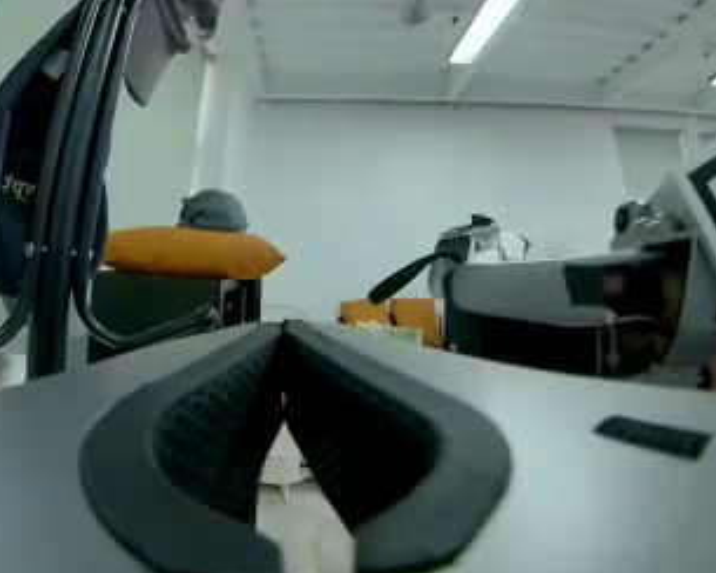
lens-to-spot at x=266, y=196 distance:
3.05m
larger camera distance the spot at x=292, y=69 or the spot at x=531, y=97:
the spot at x=531, y=97
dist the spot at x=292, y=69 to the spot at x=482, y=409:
3.41m
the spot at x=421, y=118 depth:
3.23m
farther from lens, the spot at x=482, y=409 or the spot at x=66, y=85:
the spot at x=66, y=85
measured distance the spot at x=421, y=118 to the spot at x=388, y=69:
0.60m
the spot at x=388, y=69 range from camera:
2.88m
